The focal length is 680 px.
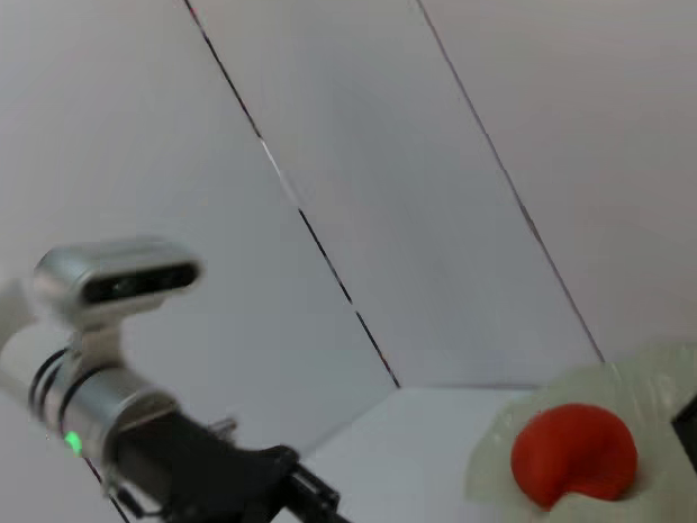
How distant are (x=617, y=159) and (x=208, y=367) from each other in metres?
0.590

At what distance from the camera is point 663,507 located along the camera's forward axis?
431mm

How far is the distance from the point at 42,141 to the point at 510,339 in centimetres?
61.7

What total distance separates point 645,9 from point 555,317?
1.044 feet

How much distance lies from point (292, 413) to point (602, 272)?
1.647 ft

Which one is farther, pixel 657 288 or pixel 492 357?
pixel 492 357

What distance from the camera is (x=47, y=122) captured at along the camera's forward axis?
863 mm

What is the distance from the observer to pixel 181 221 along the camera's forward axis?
0.921 metres

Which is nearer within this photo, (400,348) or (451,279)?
(451,279)

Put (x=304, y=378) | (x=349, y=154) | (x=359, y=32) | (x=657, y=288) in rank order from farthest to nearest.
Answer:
(x=304, y=378)
(x=349, y=154)
(x=359, y=32)
(x=657, y=288)

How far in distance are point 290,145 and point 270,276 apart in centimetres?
18.5

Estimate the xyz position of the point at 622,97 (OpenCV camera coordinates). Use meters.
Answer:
(0.210, -0.126, 0.523)

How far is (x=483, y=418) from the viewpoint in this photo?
0.759 meters

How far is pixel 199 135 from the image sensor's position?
944mm

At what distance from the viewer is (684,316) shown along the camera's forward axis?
569 millimetres

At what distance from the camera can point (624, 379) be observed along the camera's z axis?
1.939 ft

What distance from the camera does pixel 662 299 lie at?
57.8 centimetres

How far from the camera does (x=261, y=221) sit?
0.968 m

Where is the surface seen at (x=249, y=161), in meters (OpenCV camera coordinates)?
(-0.141, -0.142, 0.970)

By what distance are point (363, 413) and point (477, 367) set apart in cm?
22.4

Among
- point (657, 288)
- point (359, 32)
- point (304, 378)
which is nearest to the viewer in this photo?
point (657, 288)

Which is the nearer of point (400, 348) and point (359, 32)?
point (359, 32)

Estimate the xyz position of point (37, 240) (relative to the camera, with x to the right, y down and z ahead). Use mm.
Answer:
(-378, -26, 841)
